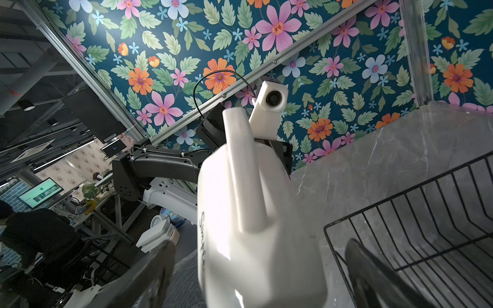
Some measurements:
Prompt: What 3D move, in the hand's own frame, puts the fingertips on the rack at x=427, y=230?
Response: Right by 33.7 centimeters, down by 20.3 centimeters and forward by 17.1 centimeters

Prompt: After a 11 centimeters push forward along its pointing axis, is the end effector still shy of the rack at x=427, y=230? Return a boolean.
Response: True

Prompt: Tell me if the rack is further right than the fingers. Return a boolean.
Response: True

